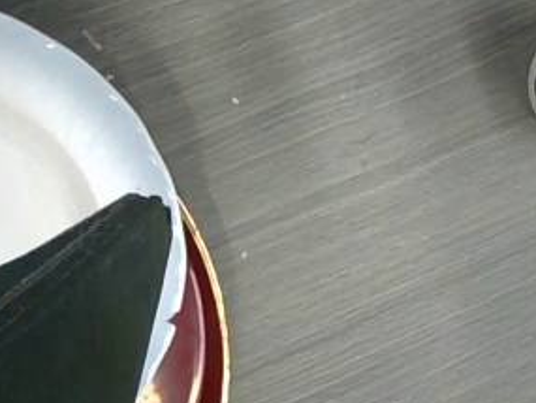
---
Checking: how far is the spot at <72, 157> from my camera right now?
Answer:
The camera is 31.7 centimeters from the spot at <72, 157>.
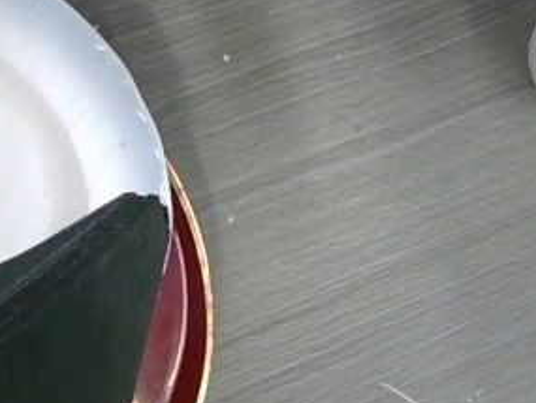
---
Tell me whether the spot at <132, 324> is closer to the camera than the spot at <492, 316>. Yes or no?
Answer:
Yes.
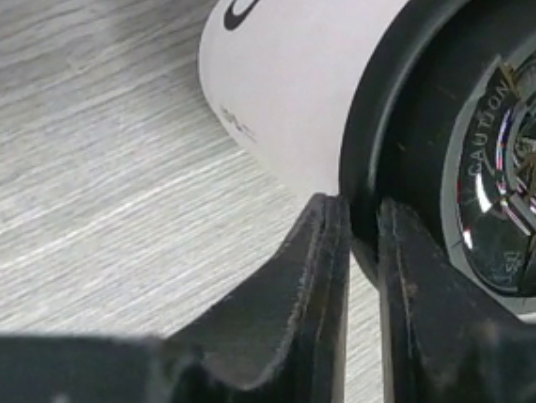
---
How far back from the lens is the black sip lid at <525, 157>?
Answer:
I'd say 14.9 centimeters.
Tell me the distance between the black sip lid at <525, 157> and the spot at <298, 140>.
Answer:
It comes to 5.0 centimeters.
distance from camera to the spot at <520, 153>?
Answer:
I'd estimate 14.7 centimeters.
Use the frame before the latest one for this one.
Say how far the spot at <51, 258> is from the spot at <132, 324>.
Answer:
roughly 2.8 centimeters
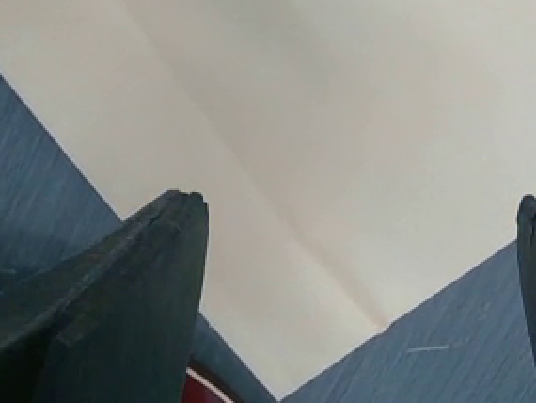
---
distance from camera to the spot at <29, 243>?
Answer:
About 44.2 centimeters.
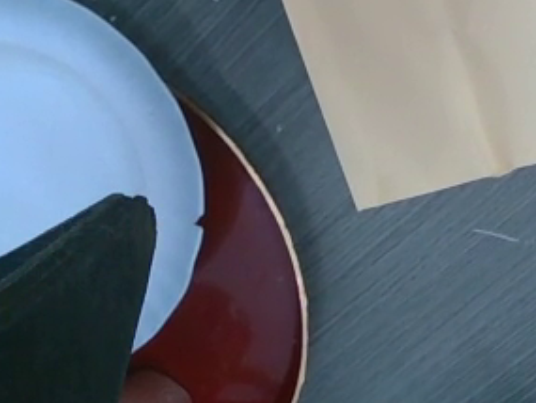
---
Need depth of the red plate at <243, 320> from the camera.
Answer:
I'd say 41.9 centimeters.
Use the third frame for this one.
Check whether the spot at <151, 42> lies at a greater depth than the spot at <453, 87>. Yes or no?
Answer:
Yes.
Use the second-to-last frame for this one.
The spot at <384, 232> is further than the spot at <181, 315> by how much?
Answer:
Roughly 16.2 centimeters.
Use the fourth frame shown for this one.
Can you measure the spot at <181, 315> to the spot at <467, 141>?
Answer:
It comes to 18.0 centimeters.
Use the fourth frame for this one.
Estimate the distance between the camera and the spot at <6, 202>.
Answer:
I'd estimate 43.7 centimeters.
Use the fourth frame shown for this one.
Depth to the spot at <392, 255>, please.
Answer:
I'd say 29.9 centimeters.
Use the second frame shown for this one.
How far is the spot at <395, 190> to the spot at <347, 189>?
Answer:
roughly 2.4 centimeters
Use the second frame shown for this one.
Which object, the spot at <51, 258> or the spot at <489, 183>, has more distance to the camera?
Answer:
The farther one is the spot at <489, 183>.
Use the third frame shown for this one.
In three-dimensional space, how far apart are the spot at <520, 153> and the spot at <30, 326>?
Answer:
Estimated: 16.2 centimeters.
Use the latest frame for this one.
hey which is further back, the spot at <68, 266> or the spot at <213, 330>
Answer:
The spot at <213, 330> is further away.
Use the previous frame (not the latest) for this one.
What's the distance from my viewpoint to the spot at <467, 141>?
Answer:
The camera is 28.3 centimeters from the spot at <467, 141>.
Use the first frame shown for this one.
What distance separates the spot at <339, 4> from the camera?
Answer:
The depth is 33.3 centimeters.
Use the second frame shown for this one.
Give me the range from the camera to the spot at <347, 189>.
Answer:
34.5 centimeters or so.
